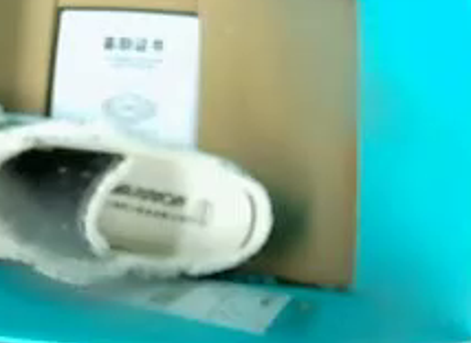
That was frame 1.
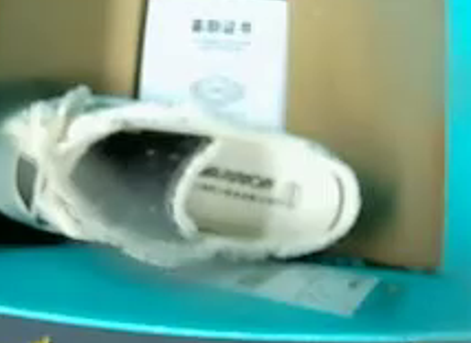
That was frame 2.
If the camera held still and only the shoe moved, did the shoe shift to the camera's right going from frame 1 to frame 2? yes
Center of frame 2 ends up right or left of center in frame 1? left
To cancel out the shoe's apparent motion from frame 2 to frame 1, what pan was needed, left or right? left
